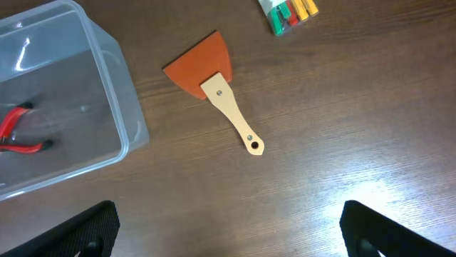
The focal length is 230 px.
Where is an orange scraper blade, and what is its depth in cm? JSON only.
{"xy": [206, 61], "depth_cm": 33.3}
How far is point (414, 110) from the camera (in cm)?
33.0
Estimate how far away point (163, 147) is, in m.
0.351
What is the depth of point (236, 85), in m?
0.341
